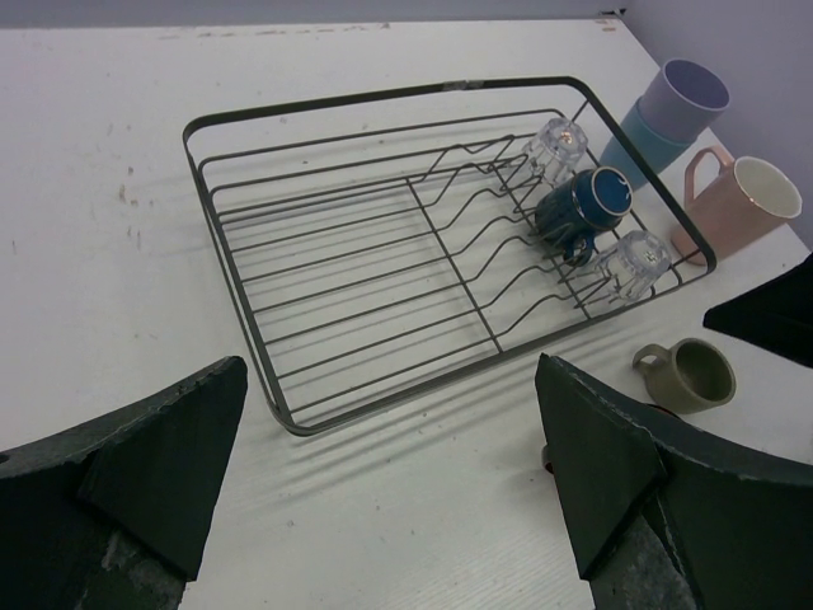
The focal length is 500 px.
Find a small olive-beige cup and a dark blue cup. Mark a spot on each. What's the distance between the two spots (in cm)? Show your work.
Small olive-beige cup: pixel (690, 378), depth ≈ 49.3 cm
Dark blue cup: pixel (591, 203), depth ≈ 45.8 cm
Difference in the image plane ≈ 20.1 cm
Depth difference = 49.3 − 45.8 = 3.5 cm
Straight-line distance = √(difference in the image plane² + depth difference²) = √(20.1² + 3.5²) = 20.4 cm
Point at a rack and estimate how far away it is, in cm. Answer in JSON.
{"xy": [390, 272], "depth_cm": 47.8}
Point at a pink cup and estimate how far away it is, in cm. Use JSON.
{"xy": [752, 197], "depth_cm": 55.4}
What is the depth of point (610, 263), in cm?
46.1
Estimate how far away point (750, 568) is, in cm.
6.4
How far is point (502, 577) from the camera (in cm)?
37.8
